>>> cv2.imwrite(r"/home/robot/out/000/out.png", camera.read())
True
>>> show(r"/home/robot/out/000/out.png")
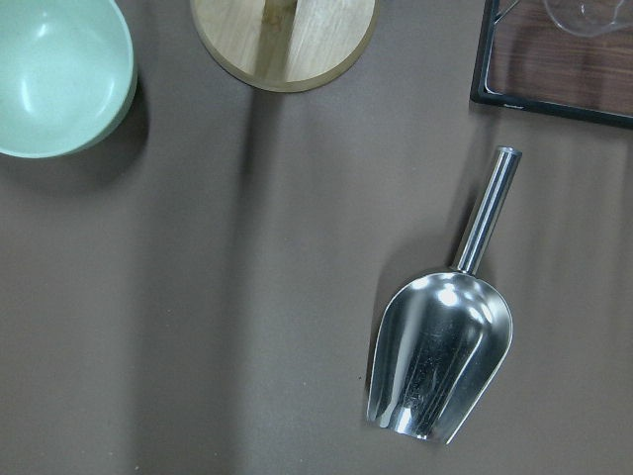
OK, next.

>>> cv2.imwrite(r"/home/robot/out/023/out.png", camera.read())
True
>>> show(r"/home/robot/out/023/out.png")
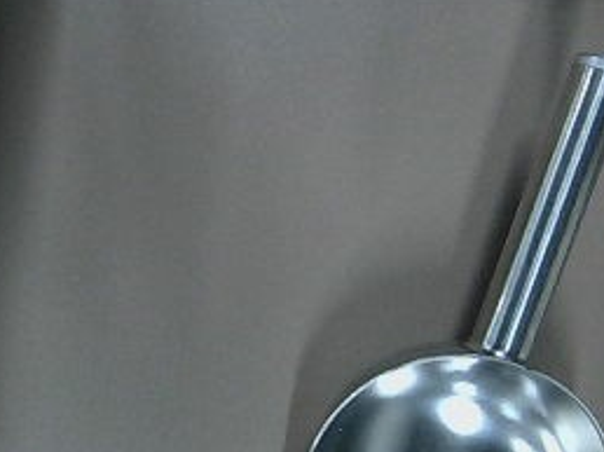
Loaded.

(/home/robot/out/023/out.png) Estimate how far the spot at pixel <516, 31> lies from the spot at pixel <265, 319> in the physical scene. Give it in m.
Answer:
Roughly 0.132 m.
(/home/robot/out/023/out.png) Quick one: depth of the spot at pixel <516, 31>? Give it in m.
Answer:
Roughly 0.393 m.
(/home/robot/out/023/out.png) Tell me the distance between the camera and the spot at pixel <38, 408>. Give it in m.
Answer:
Roughly 0.362 m.
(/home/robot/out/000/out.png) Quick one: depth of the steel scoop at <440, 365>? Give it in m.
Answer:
Roughly 0.360 m.
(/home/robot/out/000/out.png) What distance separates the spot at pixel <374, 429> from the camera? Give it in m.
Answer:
Roughly 0.381 m.
